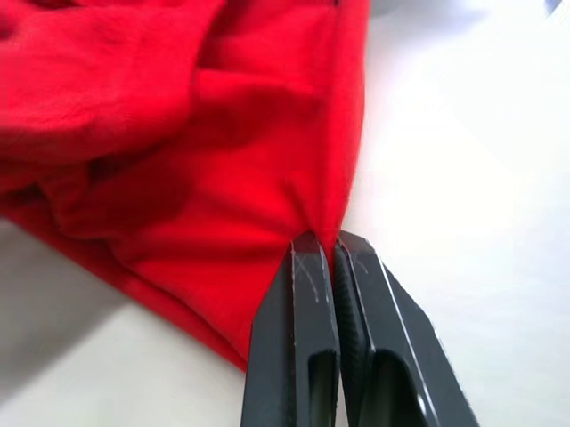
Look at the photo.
In this picture, how far from the camera is pixel (169, 312)? 4 inches
In this picture, how far from the camera is pixel (93, 119)? 4 inches
Estimate, in the real 3D scene, the distance from pixel (93, 119) to pixel (95, 195). 1 inch
How far is pixel (157, 327) from me, looking through this camera? 4 inches
Checking: how far is pixel (95, 195) from my camera right now? 5 inches
Pixel (191, 313): less than 5 inches from camera? Yep
how far away is pixel (231, 367) from the camera in this shot 4 inches
